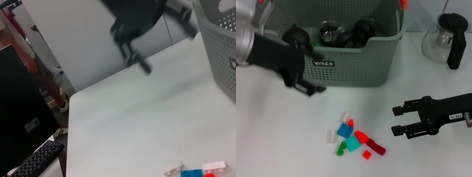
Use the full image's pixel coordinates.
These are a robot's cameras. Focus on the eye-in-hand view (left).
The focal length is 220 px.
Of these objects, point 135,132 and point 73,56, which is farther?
point 73,56

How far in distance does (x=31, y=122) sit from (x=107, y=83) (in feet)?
0.96

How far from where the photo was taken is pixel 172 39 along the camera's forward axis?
2.575 feet

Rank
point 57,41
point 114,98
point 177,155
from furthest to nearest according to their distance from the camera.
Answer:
1. point 57,41
2. point 114,98
3. point 177,155

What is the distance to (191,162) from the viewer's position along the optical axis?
1.153 ft

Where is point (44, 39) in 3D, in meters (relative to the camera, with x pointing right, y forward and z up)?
(-0.243, 0.724, 0.162)

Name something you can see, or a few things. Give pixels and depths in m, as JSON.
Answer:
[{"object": "black keyboard", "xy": [35, 160], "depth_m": 0.858}]

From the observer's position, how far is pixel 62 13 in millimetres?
691

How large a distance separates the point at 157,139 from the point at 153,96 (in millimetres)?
150

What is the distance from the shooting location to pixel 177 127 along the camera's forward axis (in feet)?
1.41

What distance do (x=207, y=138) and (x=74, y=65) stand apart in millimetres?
529

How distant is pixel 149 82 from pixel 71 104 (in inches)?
10.21

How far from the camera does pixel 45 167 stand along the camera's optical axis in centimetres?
83.8

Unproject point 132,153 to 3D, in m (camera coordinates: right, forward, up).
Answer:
(0.023, 0.420, -0.119)

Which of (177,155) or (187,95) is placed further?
(187,95)

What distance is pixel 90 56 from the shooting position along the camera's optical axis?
2.523 ft

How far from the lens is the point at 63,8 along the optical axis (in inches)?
26.99

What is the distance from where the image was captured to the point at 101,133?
1.694 ft
